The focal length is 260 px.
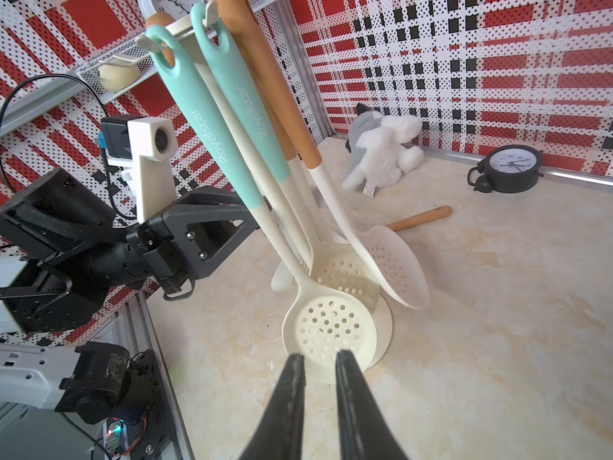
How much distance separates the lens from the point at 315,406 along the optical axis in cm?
37.6

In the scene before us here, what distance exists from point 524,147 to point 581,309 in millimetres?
285

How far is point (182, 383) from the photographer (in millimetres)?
493

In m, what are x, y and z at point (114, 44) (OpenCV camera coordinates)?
(-0.388, -0.351, 0.533)

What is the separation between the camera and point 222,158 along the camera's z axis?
0.17m

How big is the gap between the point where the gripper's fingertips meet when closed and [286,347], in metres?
0.21

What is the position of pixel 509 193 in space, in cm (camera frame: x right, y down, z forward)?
(38.0, -6.3, 46.3)

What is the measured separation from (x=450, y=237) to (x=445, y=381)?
228mm

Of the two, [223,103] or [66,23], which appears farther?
[66,23]

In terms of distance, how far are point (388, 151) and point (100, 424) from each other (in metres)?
0.74

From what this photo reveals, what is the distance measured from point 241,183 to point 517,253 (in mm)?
436

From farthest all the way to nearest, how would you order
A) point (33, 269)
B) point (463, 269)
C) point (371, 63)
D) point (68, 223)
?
point (371, 63) → point (463, 269) → point (33, 269) → point (68, 223)

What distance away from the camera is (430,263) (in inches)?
17.42

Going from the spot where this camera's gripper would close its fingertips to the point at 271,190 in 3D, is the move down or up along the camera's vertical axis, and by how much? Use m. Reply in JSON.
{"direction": "up", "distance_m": 0.078}

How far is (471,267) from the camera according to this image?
409mm

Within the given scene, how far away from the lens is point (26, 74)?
1.582ft

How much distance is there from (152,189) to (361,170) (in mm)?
429

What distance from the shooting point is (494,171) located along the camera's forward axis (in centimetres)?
46.1

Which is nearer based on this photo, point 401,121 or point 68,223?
point 68,223

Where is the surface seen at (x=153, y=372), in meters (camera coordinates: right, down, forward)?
(-0.300, 0.259, 0.522)

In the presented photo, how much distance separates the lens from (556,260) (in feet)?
1.20

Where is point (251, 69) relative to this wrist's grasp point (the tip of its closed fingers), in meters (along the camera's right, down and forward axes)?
(-0.040, -0.146, 0.071)

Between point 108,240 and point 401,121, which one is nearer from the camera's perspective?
point 108,240

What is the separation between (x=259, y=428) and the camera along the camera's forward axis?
0.06 meters

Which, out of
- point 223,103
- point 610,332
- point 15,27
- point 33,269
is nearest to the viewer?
point 223,103

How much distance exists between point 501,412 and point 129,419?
557mm

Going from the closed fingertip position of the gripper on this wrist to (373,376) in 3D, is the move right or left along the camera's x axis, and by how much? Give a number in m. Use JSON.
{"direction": "right", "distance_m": 0.093}
